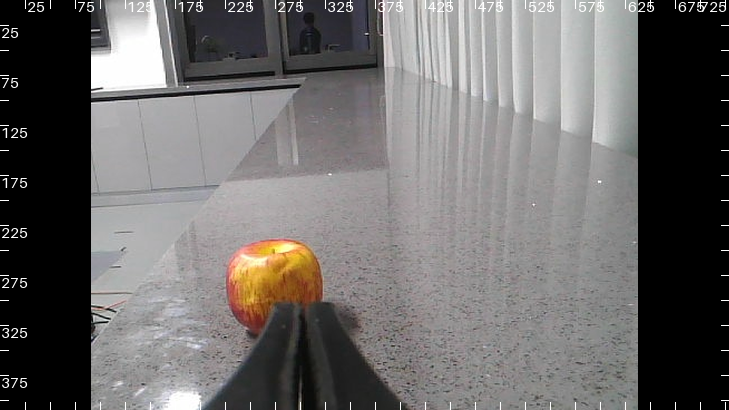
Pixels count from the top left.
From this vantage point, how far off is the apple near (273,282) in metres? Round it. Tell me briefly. 0.38 m.
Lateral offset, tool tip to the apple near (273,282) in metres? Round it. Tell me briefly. It's 0.02 m left.
